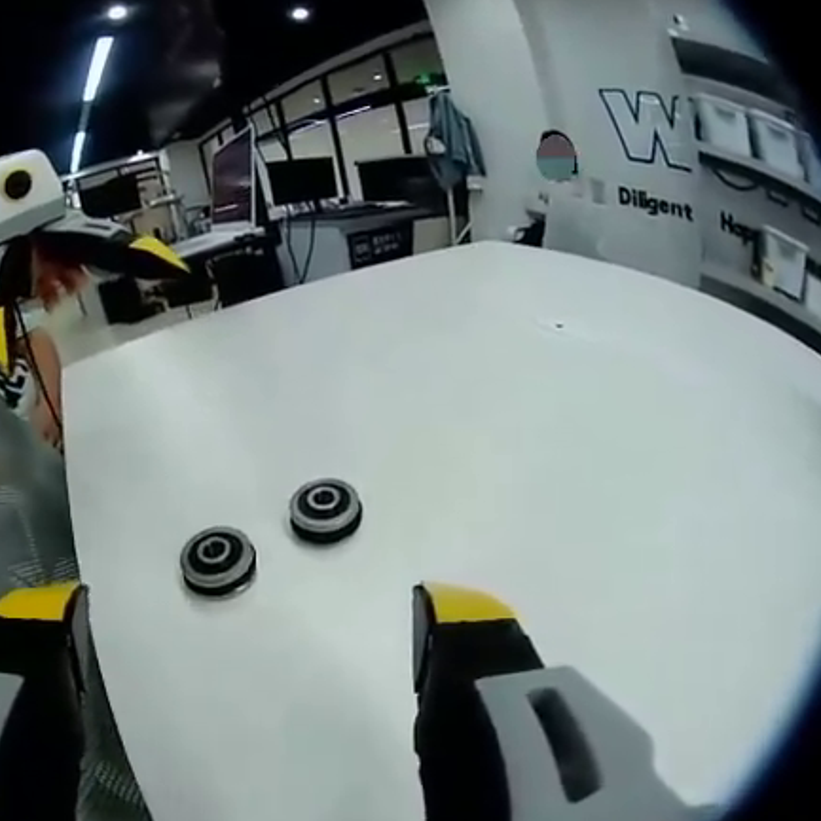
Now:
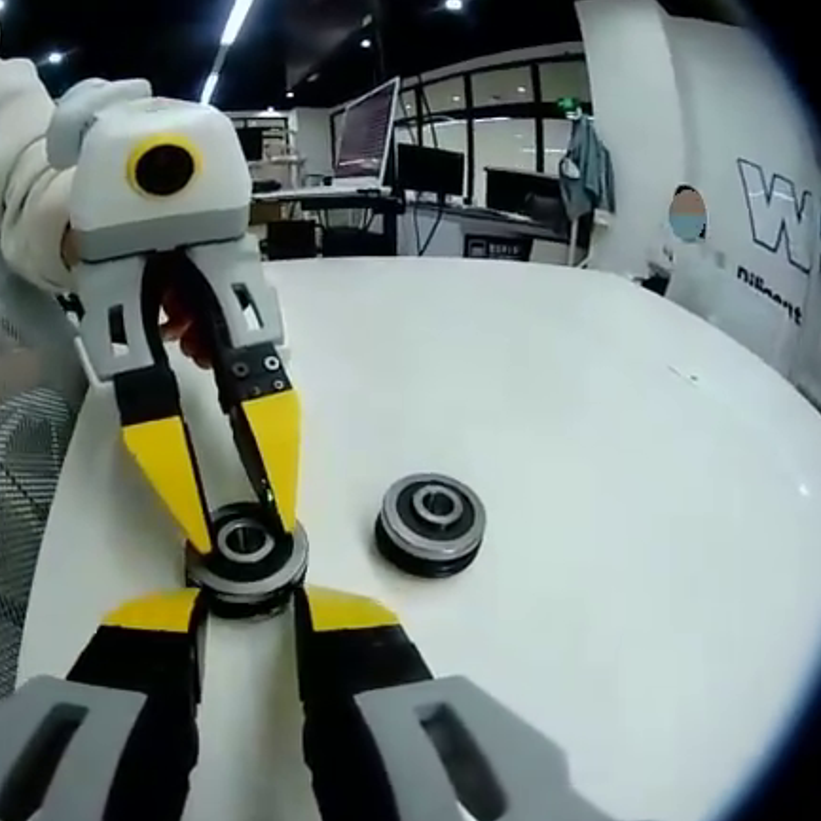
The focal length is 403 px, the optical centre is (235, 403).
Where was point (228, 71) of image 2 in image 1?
[94, 126]
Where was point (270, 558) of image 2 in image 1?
[230, 556]
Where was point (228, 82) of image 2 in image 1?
[95, 136]
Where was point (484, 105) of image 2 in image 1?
[344, 100]
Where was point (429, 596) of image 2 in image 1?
[335, 554]
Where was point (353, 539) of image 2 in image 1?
[279, 533]
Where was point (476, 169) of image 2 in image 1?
[347, 166]
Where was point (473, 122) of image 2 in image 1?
[336, 120]
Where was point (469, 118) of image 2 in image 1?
[331, 117]
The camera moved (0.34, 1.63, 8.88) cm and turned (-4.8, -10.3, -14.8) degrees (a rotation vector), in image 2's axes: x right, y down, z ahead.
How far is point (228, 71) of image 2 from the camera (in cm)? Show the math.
Match in image 1: (94, 126)
Lens distortion: too large to triangulate
Depth ≈ 364.1 cm
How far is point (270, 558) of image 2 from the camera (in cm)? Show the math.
Match in image 1: (230, 556)
Lens distortion: too large to triangulate
Depth ≈ 12.3 cm
